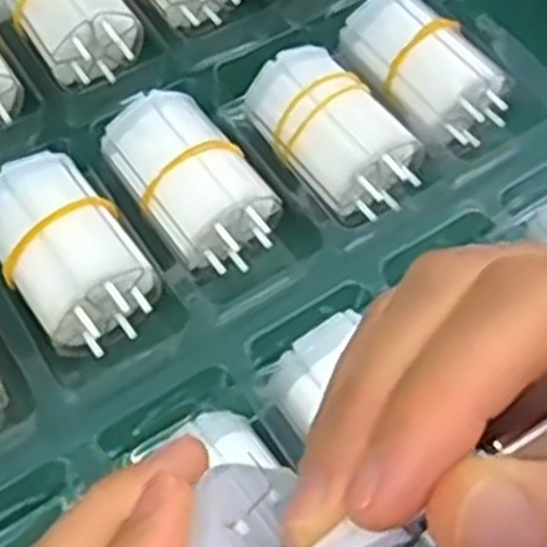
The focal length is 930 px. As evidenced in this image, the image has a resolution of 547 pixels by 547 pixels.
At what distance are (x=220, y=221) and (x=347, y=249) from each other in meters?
0.056

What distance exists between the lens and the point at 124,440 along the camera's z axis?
0.963 feet

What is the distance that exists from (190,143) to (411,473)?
0.184 m

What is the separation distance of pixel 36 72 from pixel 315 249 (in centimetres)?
12.1

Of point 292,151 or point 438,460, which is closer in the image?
point 438,460

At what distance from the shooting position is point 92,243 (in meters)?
0.284

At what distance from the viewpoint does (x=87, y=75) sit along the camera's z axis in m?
0.343

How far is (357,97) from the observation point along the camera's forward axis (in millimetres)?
322

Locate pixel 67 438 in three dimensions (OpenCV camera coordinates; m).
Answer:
(-0.064, 0.050, 0.291)

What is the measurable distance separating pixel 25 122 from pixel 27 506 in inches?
5.29

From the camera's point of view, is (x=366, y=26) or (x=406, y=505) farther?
(x=366, y=26)

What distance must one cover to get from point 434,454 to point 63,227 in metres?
0.171

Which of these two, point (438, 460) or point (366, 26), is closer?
point (438, 460)

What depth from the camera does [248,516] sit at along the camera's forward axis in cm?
17.3

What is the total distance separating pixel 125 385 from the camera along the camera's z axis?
0.299 metres

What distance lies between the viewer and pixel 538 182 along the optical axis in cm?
35.2

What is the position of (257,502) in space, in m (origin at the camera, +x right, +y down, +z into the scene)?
(-0.003, 0.041, 0.176)

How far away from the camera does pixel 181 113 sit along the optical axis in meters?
0.314

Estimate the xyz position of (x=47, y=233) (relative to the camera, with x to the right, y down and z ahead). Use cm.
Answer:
(-7.0, -1.2, 28.4)

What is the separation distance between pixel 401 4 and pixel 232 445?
178 millimetres

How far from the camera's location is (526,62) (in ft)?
1.147
